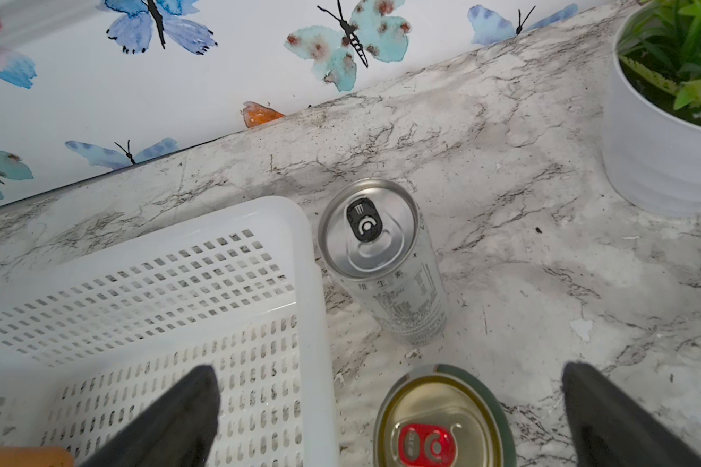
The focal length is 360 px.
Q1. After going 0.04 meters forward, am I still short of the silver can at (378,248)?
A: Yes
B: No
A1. A

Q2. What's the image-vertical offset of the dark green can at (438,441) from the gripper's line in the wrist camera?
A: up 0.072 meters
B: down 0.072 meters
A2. B

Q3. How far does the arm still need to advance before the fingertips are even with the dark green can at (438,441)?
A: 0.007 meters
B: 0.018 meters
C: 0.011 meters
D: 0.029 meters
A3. D

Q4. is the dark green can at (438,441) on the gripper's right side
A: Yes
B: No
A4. A

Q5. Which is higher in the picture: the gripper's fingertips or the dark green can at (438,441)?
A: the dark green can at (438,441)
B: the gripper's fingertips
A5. B

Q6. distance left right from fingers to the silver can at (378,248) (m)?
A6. Left 0.003 meters.

